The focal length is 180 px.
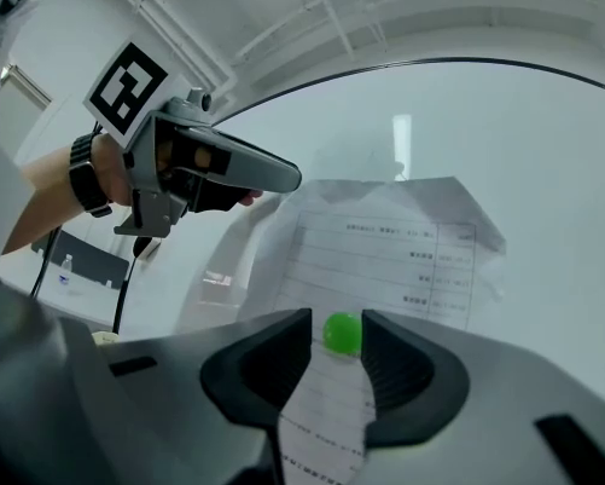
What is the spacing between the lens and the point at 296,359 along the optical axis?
102 mm

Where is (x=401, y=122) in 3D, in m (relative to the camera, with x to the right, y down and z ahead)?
(0.111, -0.137, 0.164)

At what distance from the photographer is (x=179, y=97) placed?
0.375 ft

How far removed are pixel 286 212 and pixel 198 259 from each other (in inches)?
6.41

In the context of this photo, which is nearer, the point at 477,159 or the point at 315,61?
the point at 477,159

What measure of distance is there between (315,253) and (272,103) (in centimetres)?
37.7

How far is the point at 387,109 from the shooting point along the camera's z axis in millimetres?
180

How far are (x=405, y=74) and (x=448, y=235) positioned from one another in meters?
0.272

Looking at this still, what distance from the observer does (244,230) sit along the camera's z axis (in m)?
0.227

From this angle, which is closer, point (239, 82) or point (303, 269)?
point (303, 269)

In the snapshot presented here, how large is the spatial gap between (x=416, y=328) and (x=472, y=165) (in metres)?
0.152

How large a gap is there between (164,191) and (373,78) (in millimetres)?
335

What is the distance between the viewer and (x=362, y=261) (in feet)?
0.460

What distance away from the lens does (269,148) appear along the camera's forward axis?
272 mm

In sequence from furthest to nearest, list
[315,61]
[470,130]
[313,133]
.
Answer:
[315,61], [313,133], [470,130]

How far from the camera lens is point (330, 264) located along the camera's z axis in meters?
0.154

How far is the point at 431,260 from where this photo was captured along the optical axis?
11.3 centimetres

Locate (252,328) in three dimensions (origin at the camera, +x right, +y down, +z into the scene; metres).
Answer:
(-0.025, 0.043, 0.088)

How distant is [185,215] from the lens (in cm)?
34.5

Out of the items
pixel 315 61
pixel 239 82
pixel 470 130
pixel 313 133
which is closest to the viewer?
pixel 470 130

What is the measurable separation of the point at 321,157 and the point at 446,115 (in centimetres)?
15.7

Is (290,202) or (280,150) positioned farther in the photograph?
(280,150)

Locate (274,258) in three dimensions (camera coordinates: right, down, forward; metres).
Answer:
(-0.028, 0.016, 0.187)
